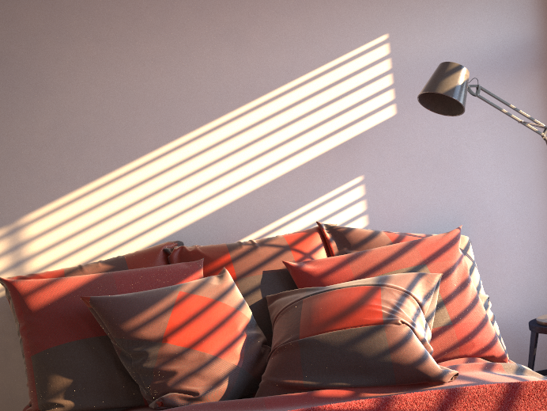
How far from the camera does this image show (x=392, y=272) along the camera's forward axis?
2645 millimetres

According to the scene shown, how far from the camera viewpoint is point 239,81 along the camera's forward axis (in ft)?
10.5

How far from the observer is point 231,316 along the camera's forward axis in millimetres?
2453

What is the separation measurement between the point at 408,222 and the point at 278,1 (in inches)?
46.6

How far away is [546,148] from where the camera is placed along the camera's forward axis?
3465 mm

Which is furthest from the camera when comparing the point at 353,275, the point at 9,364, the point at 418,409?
the point at 9,364

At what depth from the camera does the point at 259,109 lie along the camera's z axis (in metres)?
3.22

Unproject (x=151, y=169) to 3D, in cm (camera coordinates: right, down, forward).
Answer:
(-54, -16, 312)

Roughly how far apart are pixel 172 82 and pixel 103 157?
448 mm

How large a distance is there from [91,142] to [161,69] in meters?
0.45

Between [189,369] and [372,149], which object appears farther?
[372,149]

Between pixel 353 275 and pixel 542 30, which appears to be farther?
pixel 542 30

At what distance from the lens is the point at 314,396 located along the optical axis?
6.88ft

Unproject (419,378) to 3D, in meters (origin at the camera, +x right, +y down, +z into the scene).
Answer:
(0.44, 0.52, 2.09)

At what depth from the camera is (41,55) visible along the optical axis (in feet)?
10.0

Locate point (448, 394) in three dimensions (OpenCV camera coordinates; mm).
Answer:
(410, 441, 1607)

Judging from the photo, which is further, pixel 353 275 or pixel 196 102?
pixel 196 102

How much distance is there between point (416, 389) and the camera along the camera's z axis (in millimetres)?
2102

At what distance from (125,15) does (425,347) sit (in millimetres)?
1927

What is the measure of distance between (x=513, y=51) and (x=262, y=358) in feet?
6.71

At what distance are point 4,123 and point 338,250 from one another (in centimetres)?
152

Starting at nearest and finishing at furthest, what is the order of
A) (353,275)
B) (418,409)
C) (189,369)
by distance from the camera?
(418,409) < (189,369) < (353,275)

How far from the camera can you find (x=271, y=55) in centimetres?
324
